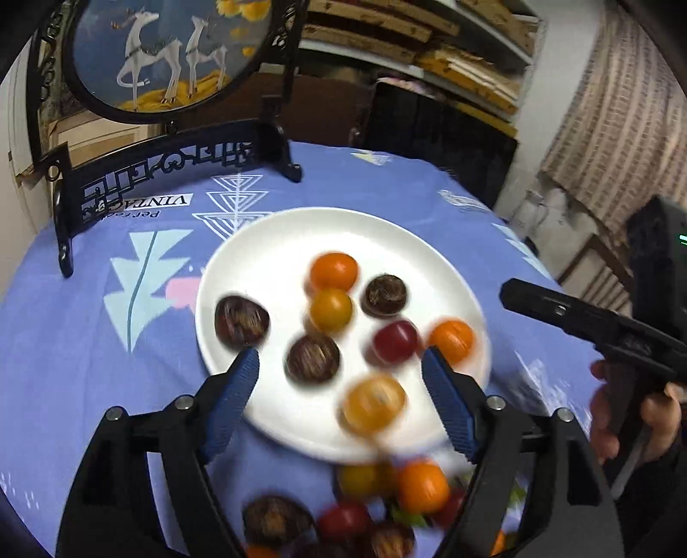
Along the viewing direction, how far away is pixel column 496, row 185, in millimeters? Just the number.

1350

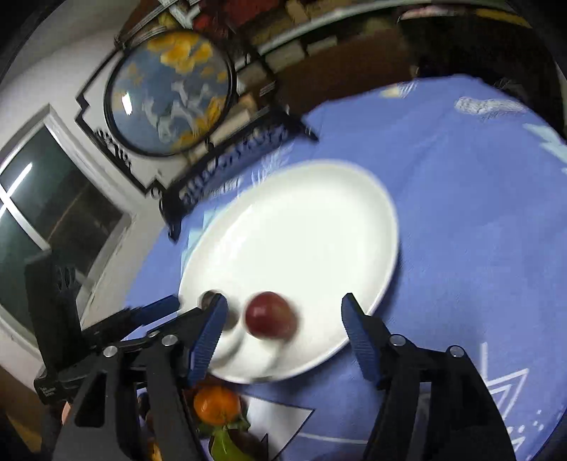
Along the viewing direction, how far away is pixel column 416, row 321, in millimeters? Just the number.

130

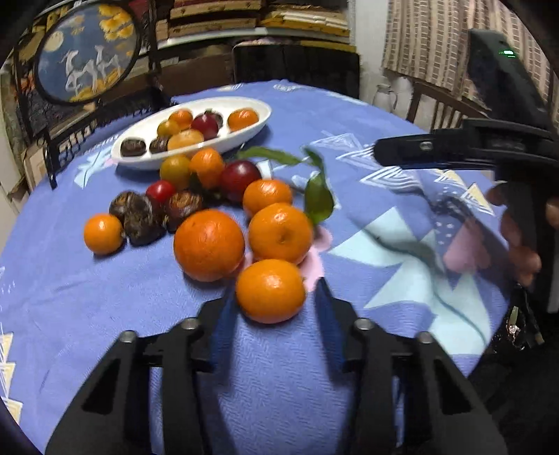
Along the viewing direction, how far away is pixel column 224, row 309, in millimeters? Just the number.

90

